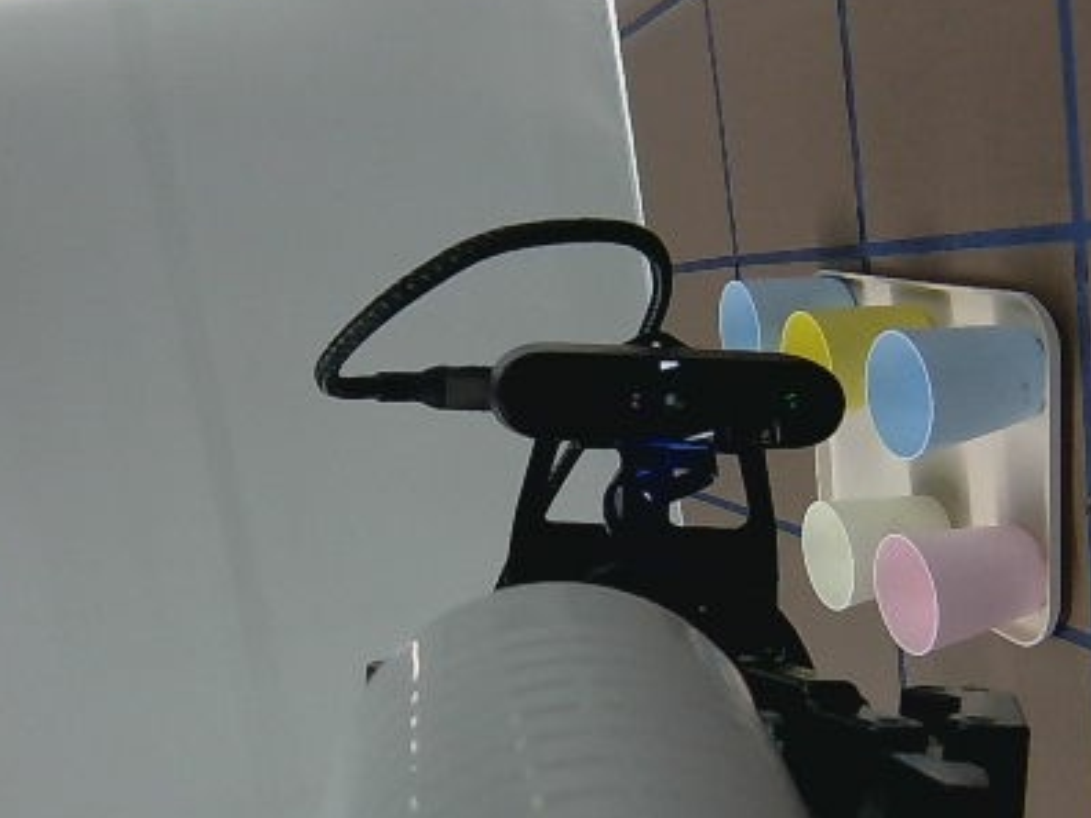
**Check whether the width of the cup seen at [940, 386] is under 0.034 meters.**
no

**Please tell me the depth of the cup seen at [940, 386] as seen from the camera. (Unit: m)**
0.712

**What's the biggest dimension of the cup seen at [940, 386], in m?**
0.100

